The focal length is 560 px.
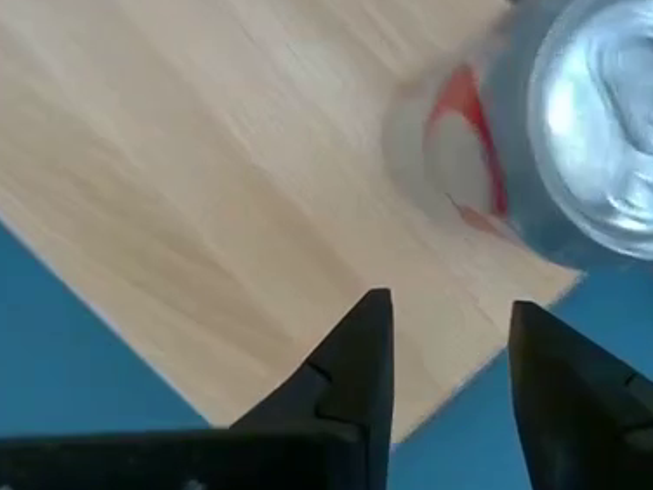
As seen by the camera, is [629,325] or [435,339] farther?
[629,325]

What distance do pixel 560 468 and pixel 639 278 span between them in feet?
0.790

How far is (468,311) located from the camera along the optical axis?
0.223m

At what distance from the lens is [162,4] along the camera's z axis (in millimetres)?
202

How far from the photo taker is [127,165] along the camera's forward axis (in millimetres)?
209

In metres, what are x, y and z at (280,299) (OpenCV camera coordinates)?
(-0.017, 0.021, 0.219)

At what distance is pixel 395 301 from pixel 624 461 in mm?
163

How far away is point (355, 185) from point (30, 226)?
0.377 ft

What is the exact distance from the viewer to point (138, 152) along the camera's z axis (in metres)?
0.209

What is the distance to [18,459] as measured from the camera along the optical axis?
39mm

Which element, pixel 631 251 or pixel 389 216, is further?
pixel 389 216

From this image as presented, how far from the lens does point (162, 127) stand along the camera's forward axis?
0.208 m

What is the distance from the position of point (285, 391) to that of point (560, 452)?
3.9cm

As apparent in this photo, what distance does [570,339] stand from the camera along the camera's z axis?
0.082 metres

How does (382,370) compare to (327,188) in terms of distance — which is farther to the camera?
(327,188)

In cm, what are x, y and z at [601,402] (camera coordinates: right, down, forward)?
(3.3, 1.9, 6.4)

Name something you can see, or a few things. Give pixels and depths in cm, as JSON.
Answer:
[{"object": "silver-topped can", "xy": [648, 106], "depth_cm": 10.5}]

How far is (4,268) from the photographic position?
261 millimetres
